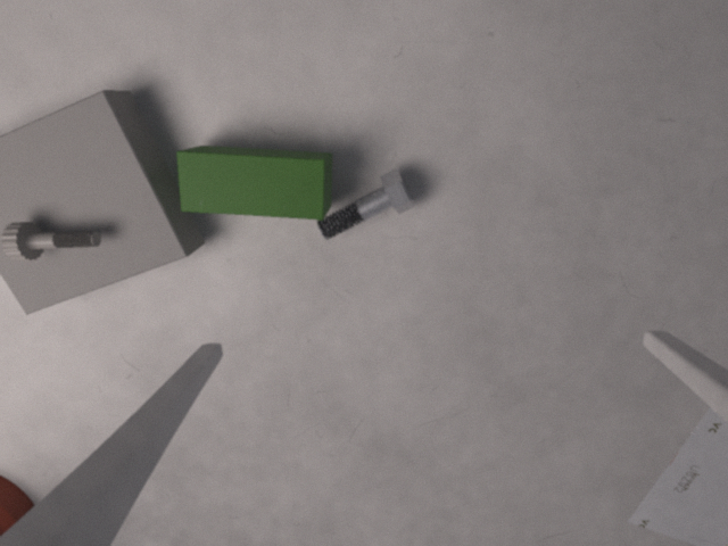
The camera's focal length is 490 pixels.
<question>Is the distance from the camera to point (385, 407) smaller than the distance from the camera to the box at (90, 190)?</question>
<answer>No</answer>
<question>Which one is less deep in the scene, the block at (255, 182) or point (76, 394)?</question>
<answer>The block at (255, 182)</answer>
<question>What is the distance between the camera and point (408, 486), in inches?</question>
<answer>~12.5 in</answer>
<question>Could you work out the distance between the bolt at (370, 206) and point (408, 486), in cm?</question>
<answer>~19.1 cm</answer>
